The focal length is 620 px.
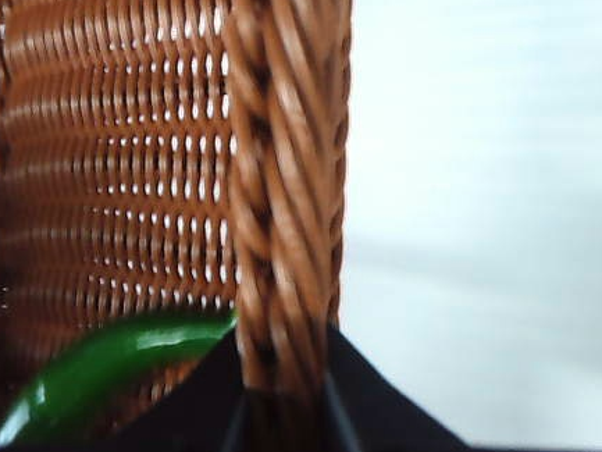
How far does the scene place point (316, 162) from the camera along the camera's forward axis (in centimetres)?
9.7

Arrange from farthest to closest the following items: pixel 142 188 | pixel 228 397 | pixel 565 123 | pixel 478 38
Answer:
pixel 478 38, pixel 565 123, pixel 142 188, pixel 228 397

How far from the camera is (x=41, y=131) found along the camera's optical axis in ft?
0.758

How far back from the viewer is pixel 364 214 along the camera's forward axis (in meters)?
0.302

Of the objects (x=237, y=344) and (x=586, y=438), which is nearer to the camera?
(x=237, y=344)

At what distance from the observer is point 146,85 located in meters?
0.201

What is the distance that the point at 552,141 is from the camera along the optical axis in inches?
10.17

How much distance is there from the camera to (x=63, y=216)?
22.5 cm

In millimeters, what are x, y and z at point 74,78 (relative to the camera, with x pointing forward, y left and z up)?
(220, 81, 52)

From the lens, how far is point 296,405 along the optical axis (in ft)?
0.330

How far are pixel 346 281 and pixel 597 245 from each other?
0.110 meters

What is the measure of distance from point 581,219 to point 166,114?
0.163m

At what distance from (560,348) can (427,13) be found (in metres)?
0.166

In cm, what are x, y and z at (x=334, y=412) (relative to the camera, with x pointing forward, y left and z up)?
(9.3, -0.5, -2.7)

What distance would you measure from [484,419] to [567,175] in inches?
4.02

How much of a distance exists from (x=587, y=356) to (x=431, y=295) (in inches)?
2.54

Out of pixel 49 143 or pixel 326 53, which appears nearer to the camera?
pixel 326 53

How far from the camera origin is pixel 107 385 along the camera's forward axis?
181 millimetres

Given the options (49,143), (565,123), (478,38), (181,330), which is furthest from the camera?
(478,38)

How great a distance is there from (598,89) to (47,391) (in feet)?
0.747

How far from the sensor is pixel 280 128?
96 millimetres

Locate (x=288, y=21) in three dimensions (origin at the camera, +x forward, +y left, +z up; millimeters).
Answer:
(93, 2, 31)
